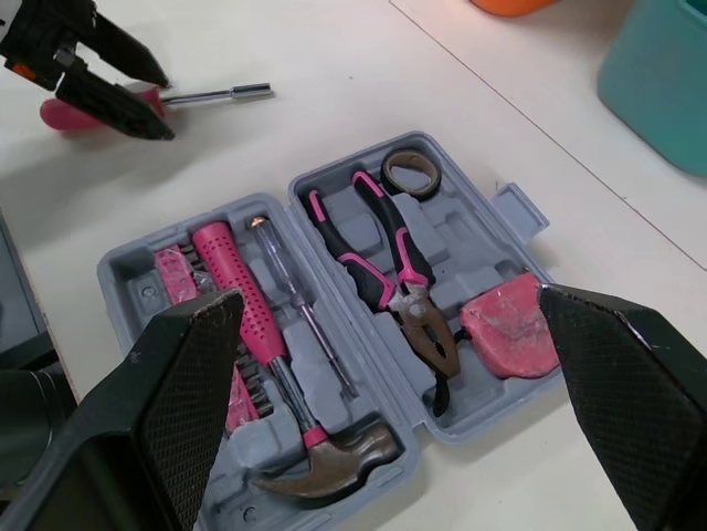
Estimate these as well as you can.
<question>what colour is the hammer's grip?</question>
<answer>bright pink</answer>
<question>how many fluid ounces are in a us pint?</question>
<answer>there are 16 us fluid ounces in a us pint.</answer>
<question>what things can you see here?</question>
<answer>there's an open tool case with a hammer, pliers, a thin screwdriver, a roll of tape and some other bits, plus another tool with a metal shaft, a bin-like container and black grippers.</answer>
<question>Estimate the distance between the camera and the spot at [565, 210]. (in cm)</question>
<answer>32.2 centimetres</answer>
<question>Estimate depth: the tape roll near [405, 170]. (in cm)</question>
<answer>32.3 centimetres</answer>
<question>The spot at [515, 155] from the spot at [55, 311], distance (cm)?</question>
<answer>34.5 centimetres</answer>
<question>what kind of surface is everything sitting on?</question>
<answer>it's all on a smooth, pale tabletop with a thin seam running across it.</answer>
<question>How far is the spot at [330, 514] to the tape roll near [405, 170] (cm)?</question>
<answer>22.9 centimetres</answer>
